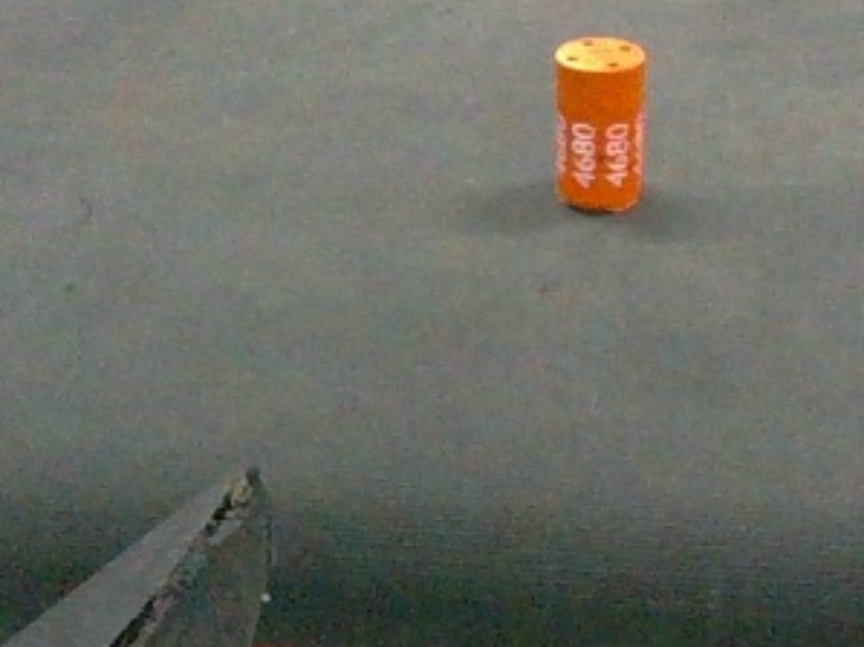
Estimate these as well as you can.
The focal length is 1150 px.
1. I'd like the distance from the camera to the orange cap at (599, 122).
574 millimeters
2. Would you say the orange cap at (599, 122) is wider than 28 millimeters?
yes
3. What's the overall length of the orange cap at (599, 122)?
91 millimeters
